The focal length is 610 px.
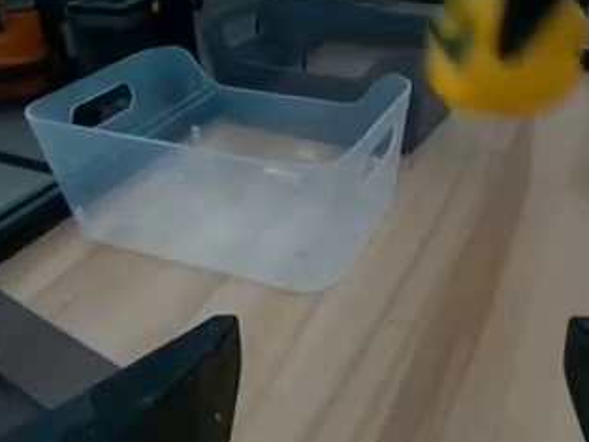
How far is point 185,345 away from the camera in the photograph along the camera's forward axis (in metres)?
0.094

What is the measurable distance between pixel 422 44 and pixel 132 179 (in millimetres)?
315

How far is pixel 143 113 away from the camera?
1.475 feet

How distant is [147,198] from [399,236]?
5.85 inches

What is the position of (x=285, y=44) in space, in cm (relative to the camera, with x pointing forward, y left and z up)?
(60.1, 0.7, 17.1)

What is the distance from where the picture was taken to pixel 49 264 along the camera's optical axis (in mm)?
371

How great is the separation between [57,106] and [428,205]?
0.235 meters

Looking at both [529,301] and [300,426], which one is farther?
[529,301]

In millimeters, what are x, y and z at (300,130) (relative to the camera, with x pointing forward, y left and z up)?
(483, -6, 70)

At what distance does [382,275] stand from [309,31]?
33.3 centimetres

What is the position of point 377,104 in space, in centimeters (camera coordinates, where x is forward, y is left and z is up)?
(40.0, -5.5, 7.6)

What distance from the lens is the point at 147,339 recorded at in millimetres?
309

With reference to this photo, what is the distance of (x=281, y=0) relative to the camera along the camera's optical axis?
58.6cm

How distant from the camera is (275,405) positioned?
0.874 ft

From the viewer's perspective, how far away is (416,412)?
10.09 inches

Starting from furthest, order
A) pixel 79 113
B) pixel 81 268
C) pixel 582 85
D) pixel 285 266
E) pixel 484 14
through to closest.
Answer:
pixel 582 85, pixel 79 113, pixel 81 268, pixel 285 266, pixel 484 14

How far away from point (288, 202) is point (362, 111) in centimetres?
13.9

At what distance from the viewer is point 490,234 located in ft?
1.198

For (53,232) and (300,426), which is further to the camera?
(53,232)

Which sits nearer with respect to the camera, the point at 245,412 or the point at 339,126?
the point at 245,412

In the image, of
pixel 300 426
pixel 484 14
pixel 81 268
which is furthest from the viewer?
pixel 81 268

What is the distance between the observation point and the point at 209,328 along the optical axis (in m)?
0.101

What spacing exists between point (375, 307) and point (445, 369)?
0.054 metres
